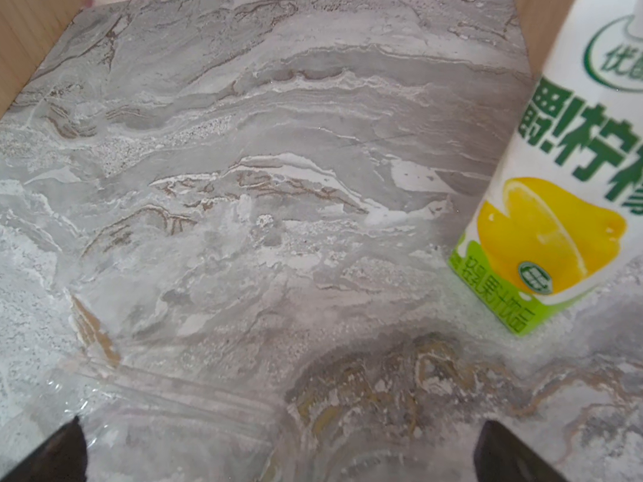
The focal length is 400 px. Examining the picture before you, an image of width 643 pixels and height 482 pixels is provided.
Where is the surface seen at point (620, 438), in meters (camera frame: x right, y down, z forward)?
(0.112, 0.070, 0.171)

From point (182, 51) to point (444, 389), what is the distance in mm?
284

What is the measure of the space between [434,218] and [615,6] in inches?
5.08

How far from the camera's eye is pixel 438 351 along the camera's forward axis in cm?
18.6

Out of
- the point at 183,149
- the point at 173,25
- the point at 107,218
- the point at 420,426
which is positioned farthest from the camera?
the point at 173,25

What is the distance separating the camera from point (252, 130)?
0.254 metres

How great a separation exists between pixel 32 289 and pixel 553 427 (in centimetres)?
25.2

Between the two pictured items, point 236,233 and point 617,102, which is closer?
point 617,102

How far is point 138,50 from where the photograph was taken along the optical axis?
0.990 ft

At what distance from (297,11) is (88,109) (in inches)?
7.15

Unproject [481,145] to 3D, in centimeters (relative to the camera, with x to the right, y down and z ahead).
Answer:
(9.2, -5.3, 24.4)

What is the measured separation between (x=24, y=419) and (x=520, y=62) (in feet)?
1.133

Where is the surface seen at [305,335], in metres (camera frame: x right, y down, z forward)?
(-0.009, 0.041, 0.189)

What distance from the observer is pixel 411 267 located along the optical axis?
0.676 feet

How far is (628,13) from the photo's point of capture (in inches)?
3.78

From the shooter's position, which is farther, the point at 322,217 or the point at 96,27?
the point at 96,27

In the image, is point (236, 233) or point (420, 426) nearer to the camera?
point (420, 426)

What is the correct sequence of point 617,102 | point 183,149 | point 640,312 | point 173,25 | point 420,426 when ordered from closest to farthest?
point 617,102, point 420,426, point 640,312, point 183,149, point 173,25

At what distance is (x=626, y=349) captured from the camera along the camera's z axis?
187 mm

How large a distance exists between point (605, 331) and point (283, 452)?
14.7 cm

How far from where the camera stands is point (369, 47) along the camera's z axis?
0.962 ft

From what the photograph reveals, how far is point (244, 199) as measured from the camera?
22.7 centimetres

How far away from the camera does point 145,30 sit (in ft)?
1.034
